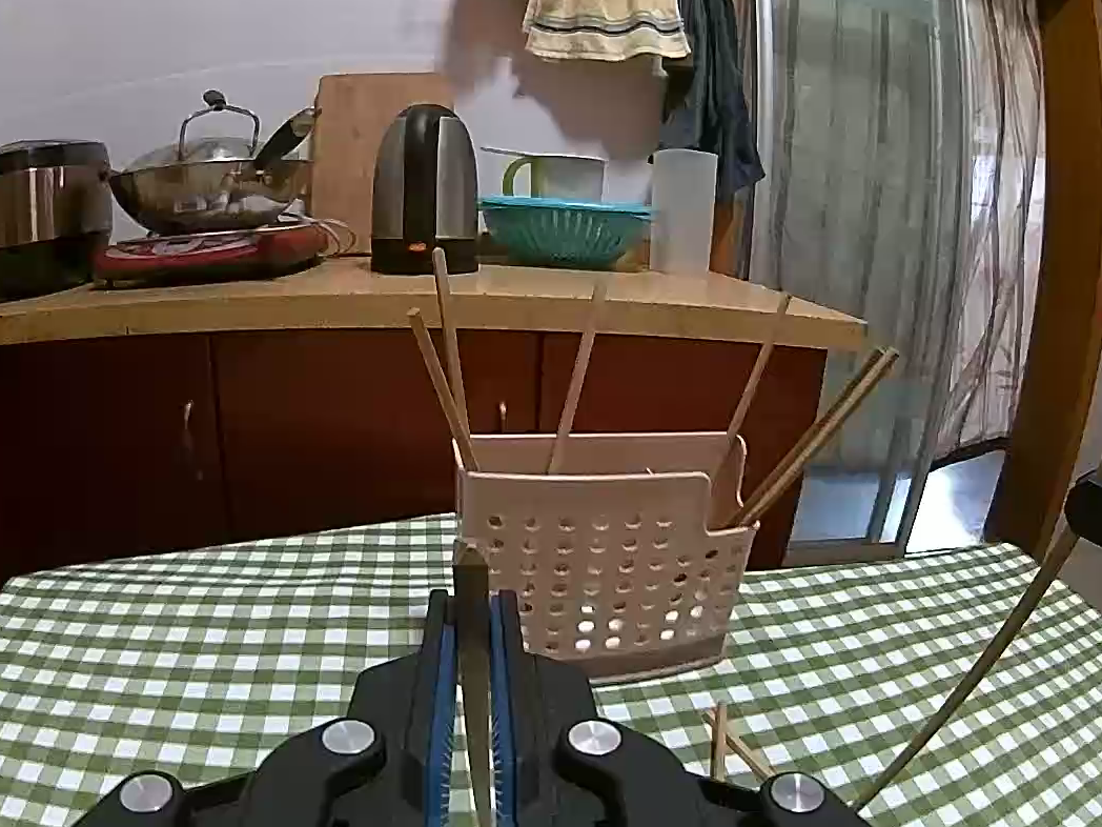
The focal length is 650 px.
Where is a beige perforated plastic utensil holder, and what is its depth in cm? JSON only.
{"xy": [623, 582], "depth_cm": 35.9}
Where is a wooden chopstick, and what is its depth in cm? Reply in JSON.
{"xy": [769, 491], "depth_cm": 36.1}
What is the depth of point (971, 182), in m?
1.220
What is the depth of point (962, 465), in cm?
176.5
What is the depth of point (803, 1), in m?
1.215
